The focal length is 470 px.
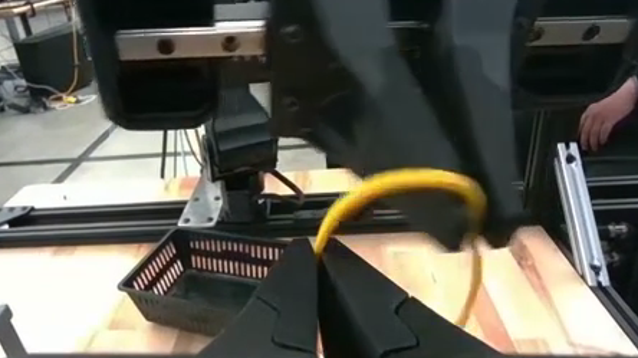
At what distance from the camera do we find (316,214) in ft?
1.906

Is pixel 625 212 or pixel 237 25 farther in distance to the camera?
pixel 625 212

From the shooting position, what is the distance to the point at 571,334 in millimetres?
430

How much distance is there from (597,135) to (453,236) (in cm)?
129.0

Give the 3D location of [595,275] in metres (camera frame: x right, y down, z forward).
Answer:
(0.273, 0.096, 0.489)

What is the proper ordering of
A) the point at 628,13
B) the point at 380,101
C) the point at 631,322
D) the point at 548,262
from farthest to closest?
the point at 548,262
the point at 631,322
the point at 628,13
the point at 380,101

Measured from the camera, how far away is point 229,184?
552 mm

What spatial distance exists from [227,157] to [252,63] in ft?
1.215

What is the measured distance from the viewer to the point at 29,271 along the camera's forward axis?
53.8 centimetres

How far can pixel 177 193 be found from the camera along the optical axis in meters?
0.678

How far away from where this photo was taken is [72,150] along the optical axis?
295.3cm

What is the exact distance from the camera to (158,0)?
0.130 metres

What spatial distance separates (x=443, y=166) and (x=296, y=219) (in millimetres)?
481

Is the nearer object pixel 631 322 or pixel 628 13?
pixel 628 13

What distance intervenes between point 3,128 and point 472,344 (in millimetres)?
4216

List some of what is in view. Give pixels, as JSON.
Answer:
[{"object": "yellow rubber band", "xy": [401, 184]}]

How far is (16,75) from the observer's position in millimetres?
3906

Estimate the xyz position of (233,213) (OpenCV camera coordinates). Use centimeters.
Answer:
(-10.6, 4.2, 56.5)
